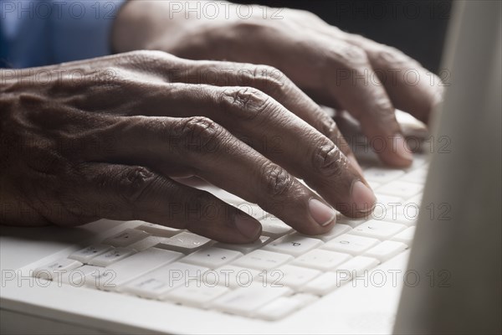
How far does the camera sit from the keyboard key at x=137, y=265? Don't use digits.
Forty-four centimetres.
